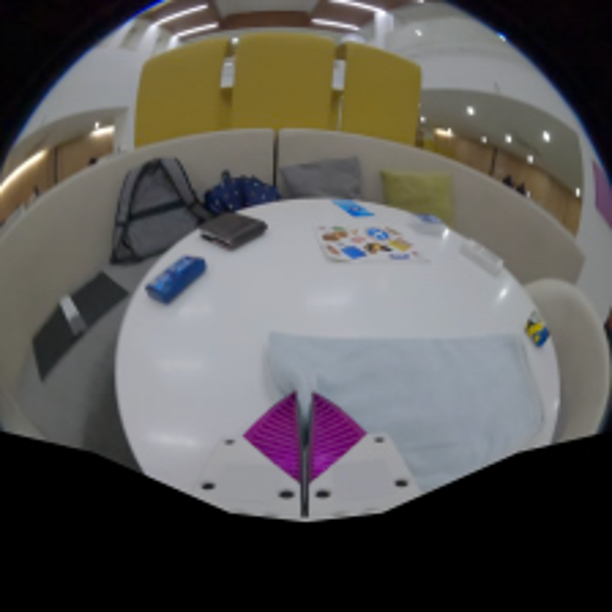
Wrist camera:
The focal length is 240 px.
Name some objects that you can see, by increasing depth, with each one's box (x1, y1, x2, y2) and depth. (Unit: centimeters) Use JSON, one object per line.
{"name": "light blue towel", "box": [270, 333, 544, 492], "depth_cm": 19.2}
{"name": "blue snack packet", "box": [145, 257, 205, 303], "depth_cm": 31.2}
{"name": "dark brown wallet", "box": [199, 213, 268, 249], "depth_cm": 42.6}
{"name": "sticker sheet", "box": [317, 224, 426, 262], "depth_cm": 44.9}
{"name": "blue snack packet", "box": [333, 199, 374, 216], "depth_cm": 61.1}
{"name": "gray backpack", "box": [109, 158, 210, 262], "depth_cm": 81.2}
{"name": "yellow green cushion", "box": [380, 169, 454, 227], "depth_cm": 104.4}
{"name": "gray cushion", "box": [281, 156, 361, 199], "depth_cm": 104.9}

